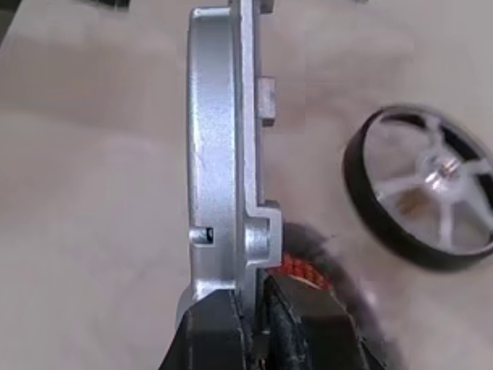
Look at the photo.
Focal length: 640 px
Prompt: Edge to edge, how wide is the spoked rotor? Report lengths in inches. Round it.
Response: 3

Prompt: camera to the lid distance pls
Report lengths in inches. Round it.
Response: 4

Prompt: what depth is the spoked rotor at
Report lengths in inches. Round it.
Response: 12

